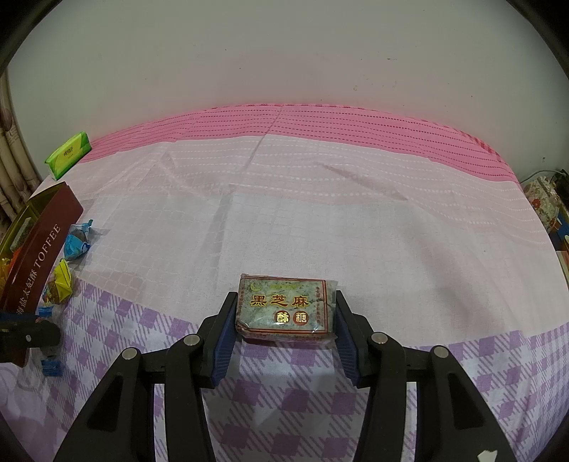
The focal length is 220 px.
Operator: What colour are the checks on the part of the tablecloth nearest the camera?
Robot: Purple and white
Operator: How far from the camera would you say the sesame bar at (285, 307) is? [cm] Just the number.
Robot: 10.0
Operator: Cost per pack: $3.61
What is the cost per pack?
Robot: $3.61 per pack
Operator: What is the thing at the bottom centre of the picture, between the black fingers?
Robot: It is a small wrapped packet with Chinese characters printed on it.
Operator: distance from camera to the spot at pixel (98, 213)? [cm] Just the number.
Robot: 19.0
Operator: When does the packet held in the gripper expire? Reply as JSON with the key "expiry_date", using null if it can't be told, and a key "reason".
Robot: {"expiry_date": null, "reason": "No expiry date can be read on the packet in the photo."}
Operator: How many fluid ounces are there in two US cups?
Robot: There are 16 US fluid ounces in two US cups.
